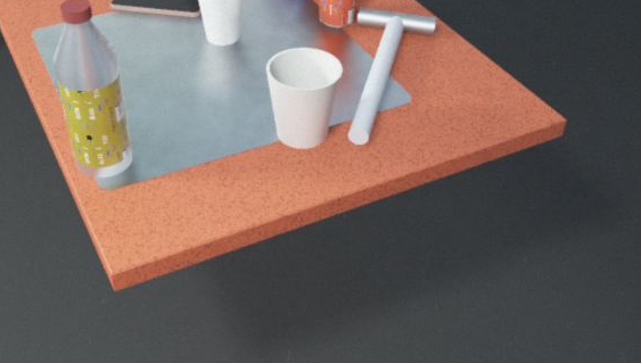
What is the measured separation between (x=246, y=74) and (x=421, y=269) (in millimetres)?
907

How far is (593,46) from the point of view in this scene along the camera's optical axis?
8.430ft

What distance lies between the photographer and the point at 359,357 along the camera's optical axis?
162.5cm

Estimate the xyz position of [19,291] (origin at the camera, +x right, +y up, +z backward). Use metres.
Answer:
(-0.676, -0.249, -1.709)

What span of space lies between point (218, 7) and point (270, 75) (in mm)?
221

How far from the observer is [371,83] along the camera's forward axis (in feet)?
3.282

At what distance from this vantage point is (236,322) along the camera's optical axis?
1676 millimetres

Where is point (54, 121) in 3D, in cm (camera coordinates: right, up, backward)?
(-33.5, 7.6, -95.9)

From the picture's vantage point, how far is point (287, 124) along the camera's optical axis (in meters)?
0.911

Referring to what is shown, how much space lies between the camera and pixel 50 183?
1.980 meters

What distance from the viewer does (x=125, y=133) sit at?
34.35 inches

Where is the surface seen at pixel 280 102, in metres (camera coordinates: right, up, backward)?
(-0.046, 0.090, -0.891)

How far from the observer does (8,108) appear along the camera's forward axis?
7.256 feet

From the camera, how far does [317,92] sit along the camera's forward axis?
0.870 meters

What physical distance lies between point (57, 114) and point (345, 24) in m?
0.432
